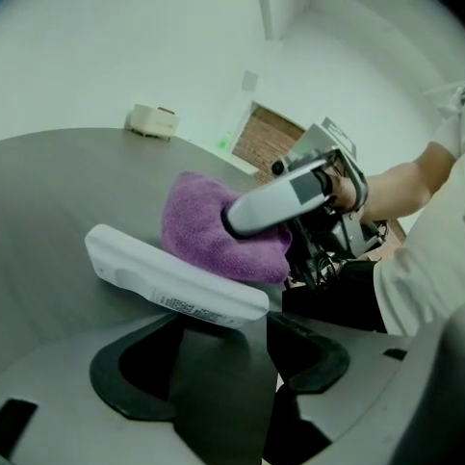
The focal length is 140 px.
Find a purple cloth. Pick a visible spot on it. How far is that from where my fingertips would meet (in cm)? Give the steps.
Where the fingertips would meet: at (230, 310), depth ~ 11.0 cm
Purple cloth: at (194, 235), depth ~ 9.9 cm
Ahead = object depth - fingertip depth = 9.9 - 11.0 = -1.1 cm
Right of the fingertips ~ -2.5 cm
Down from the fingertips ~ -5.9 cm
Distance = sqrt(ahead**2 + right**2 + down**2) = sqrt((-1.1)**2 + (-2.5)**2 + (-5.9)**2) = 6.5 cm
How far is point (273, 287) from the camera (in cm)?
18.6
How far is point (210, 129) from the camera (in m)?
1.060
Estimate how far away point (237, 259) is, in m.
0.100
